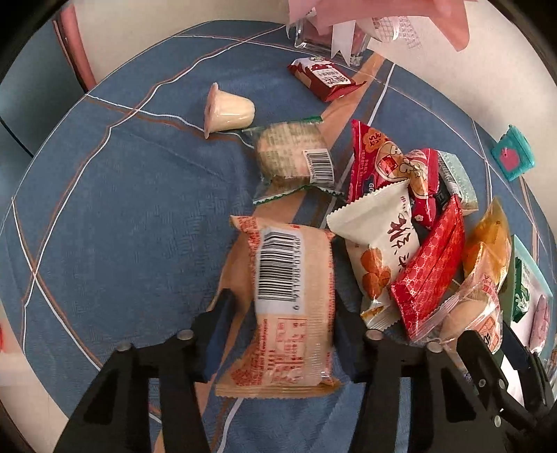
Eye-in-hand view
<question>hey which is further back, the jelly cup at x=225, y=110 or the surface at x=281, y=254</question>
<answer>It's the jelly cup at x=225, y=110.</answer>
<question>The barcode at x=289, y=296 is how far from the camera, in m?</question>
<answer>Maybe 0.087 metres.</answer>
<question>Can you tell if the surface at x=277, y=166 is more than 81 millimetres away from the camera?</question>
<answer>Yes</answer>
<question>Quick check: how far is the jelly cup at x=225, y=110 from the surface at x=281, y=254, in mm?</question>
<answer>The distance is about 119 millimetres.</answer>
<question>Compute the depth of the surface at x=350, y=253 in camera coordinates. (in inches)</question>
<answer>It's 4.6 inches away.</answer>
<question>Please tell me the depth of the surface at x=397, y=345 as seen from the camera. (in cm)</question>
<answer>The surface at x=397, y=345 sits about 6.8 centimetres away.</answer>
